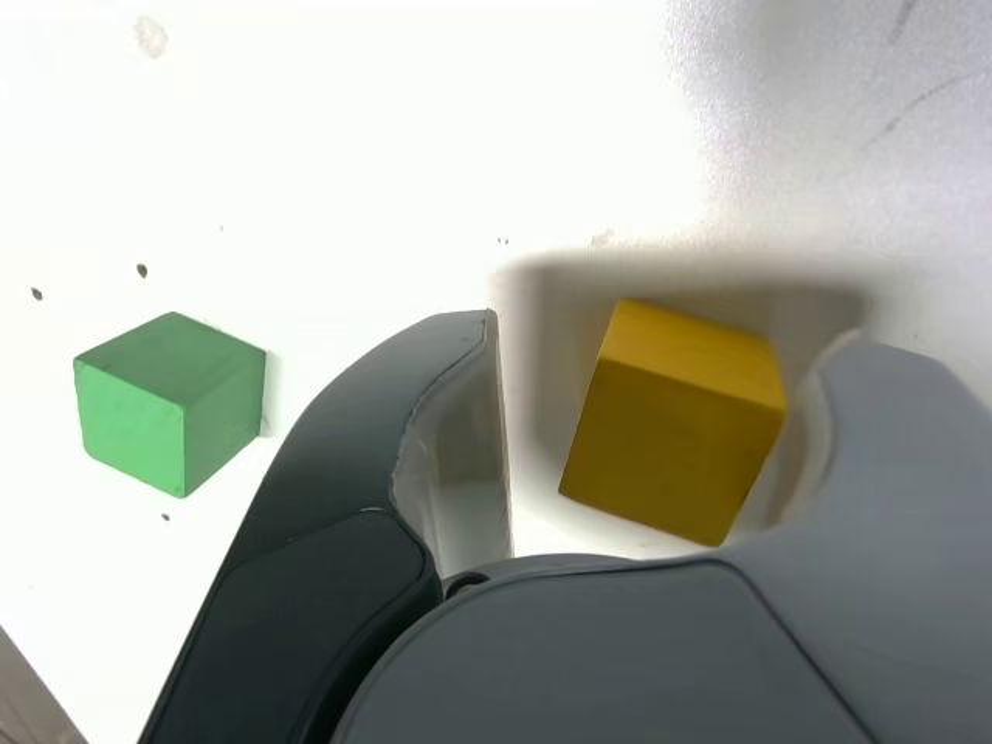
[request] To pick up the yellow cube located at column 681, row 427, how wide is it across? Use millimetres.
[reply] 40 millimeters
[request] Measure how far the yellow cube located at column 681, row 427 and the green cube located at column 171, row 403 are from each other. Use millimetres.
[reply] Roughly 142 millimeters in a straight line.
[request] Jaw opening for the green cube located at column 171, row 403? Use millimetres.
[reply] 60 millimeters wide.
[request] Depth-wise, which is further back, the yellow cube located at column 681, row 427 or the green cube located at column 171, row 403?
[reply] the green cube
